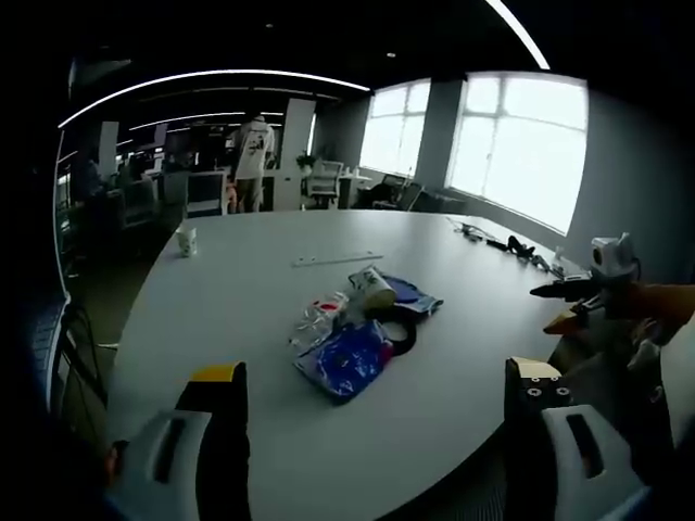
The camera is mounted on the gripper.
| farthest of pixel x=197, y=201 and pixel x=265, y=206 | pixel x=265, y=206 |
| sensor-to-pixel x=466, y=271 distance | 0.7 m |
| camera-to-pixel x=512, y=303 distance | 0.6 m |
